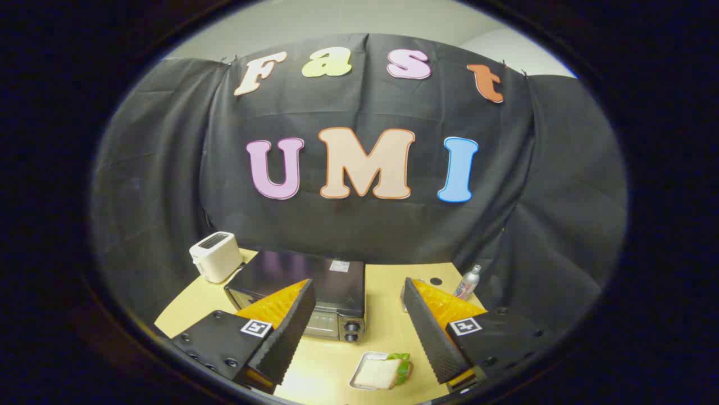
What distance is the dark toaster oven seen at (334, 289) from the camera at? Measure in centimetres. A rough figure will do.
38 cm

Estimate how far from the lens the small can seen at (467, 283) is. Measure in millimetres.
474 mm

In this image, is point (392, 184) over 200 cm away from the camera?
No

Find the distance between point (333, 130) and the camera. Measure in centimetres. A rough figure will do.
63 cm

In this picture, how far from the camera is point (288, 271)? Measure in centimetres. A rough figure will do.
42 cm

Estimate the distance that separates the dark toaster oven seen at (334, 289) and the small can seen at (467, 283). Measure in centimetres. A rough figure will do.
41 cm

